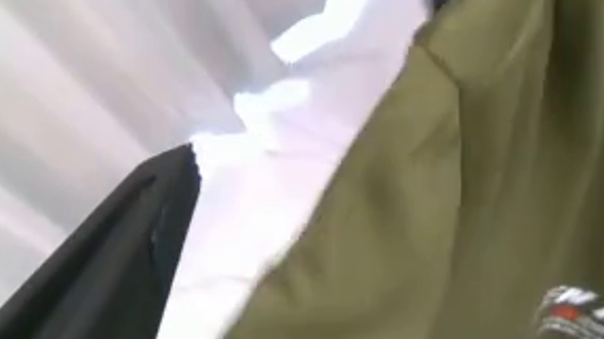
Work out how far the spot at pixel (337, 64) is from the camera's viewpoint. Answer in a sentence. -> It's 1.69 m away.
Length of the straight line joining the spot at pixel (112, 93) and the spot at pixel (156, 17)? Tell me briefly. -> Just about 0.18 m.
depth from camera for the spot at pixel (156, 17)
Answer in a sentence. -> Its depth is about 1.41 m.
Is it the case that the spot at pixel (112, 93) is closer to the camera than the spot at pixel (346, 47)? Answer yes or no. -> yes
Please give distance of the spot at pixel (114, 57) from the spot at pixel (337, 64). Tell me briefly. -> approx 0.53 m
